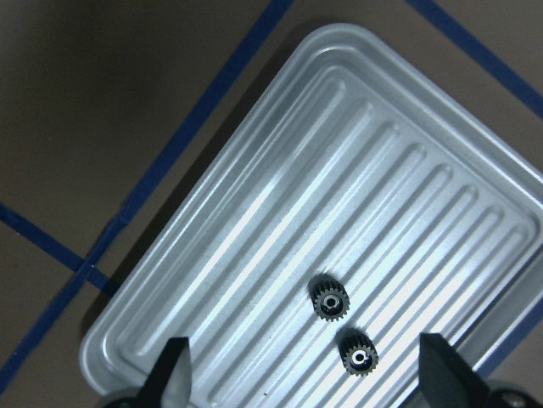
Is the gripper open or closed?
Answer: The gripper is open, with its two fingers spread well apart.
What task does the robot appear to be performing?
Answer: Picking or placing small gears
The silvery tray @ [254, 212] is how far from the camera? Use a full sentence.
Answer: The camera sees the silvery tray @ [254, 212] at a depth of 23.2 centimetres.
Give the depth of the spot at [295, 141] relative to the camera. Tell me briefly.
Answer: The depth of the spot at [295, 141] is 22.5 centimetres.
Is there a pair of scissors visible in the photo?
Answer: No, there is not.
